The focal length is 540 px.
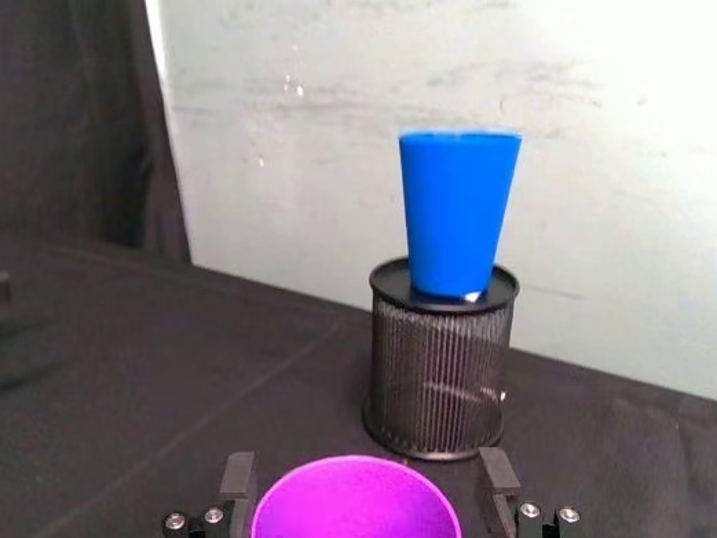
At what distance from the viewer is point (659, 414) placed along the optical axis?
1.188 feet

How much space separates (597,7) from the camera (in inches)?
22.90

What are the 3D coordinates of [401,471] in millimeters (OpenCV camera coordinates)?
(14, 69, 182)

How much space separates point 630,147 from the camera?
60.0cm

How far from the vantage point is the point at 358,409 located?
36.0 centimetres

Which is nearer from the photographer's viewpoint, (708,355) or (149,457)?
(149,457)

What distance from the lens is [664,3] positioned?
55.1 cm

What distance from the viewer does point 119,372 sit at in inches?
15.64

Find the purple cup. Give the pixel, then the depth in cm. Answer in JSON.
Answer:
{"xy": [355, 520], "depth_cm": 19.3}

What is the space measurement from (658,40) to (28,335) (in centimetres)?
66.0

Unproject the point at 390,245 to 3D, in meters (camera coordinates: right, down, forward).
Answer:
(0.046, -0.034, 0.809)

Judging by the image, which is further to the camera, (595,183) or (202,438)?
(595,183)

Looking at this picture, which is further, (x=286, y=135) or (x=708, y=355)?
(x=286, y=135)

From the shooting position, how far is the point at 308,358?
1.390 ft

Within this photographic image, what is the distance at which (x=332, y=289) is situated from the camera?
35.39 inches

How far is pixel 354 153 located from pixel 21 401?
0.557 m

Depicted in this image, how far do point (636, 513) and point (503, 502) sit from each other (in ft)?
0.586

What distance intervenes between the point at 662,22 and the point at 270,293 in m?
0.469
